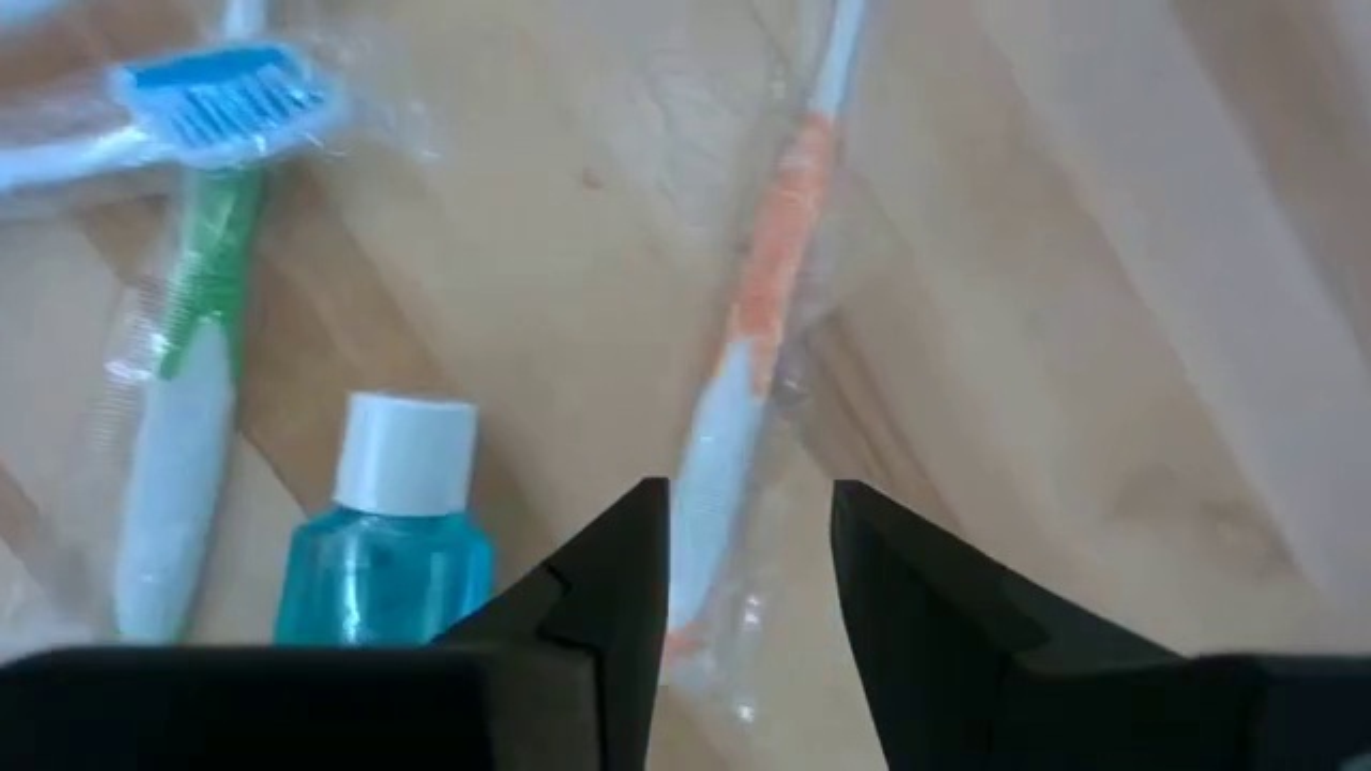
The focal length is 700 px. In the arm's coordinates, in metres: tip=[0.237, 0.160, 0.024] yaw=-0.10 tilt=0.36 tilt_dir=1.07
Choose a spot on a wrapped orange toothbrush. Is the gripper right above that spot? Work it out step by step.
Wrapped orange toothbrush: pixel (748, 367)
Spot straight below the gripper: (711, 471)
Error right in the picture ≈ 0.009 m
Error up in the picture ≈ 0.022 m
Picture right, in the arm's axes = (cos(yaw), sin(yaw)) = (cos(-0.10), sin(-0.10)) = (0.995, -0.100)
Picture up, in the arm's axes = (-sin(yaw), cos(yaw)) = (0.100, 0.995)
Move = error right * picture right + error up * picture up = 0.009 * (0.995, -0.100) + 0.022 * (0.100, 0.995) = (0.011, 0.021) m
Goal = tip + move = (0.237, 0.160) + (0.011, 0.021) = (0.248, 0.181) m
Length of the move = sqrt(0.011^2 + 0.021^2) = 0.024 m
Lined up (within 0.02 m)? 0.024 >= 0.02, so no
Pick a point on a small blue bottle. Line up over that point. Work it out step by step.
Small blue bottle: pixel (386, 568)
Spot straight below the gripper: (711, 471)
Error right in the picture ≈ -0.060 m
Error up in the picture ≈ -0.013 m
Picture right, in the arm's axes = (cos(yaw), sin(yaw)) = (cos(-0.10), sin(-0.10)) = (0.995, -0.100)
Picture up, in the arm's axes = (-sin(yaw), cos(yaw)) = (0.100, 0.995)
Move = error right * picture right + error up * picture up = -0.060 * (0.995, -0.100) + (-0.013) * (0.100, 0.995) = (-0.061, -0.007) m
Goal = tip + move = (0.237, 0.160) + (-0.061, -0.007) = (0.176, 0.153) m
Length of the move = sqrt((-0.061)^2 + (-0.007)^2) = 0.061 m
Lined up already (within 0.02 m)? 0.061 >= 0.02, so no
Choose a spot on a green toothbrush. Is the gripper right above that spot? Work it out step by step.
Green toothbrush: pixel (185, 407)
Spot straight below the gripper: (711, 471)
Error right in the picture ≈ -0.096 m
Error up in the picture ≈ 0.014 m
Picture right, in the arm's axes = (cos(yaw), sin(yaw)) = (cos(-0.10), sin(-0.10)) = (0.995, -0.100)
Picture up, in the arm's axes = (-sin(yaw), cos(yaw)) = (0.100, 0.995)
Move = error right * picture right + error up * picture up = -0.096 * (0.995, -0.100) + 0.014 * (0.100, 0.995) = (-0.094, 0.024) m
Goal = tip + move = (0.237, 0.160) + (-0.094, 0.024) = (0.143, 0.184) m
Length of the move = sqrt((-0.094)^2 + 0.024^2) = 0.097 m
Lined up (within 0.02 m)? 0.097 >= 0.02, so no
